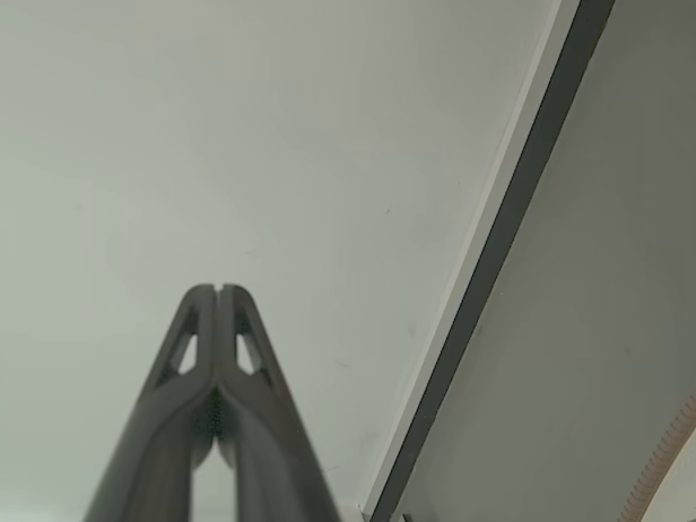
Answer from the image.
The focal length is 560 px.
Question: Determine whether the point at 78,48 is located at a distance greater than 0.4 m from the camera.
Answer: yes

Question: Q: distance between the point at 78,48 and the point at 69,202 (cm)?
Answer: 19.2 cm

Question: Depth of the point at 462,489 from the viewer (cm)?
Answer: 93.7 cm

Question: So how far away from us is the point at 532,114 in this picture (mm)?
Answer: 748 mm

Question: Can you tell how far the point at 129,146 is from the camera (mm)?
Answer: 637 mm

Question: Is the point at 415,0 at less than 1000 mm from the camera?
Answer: yes

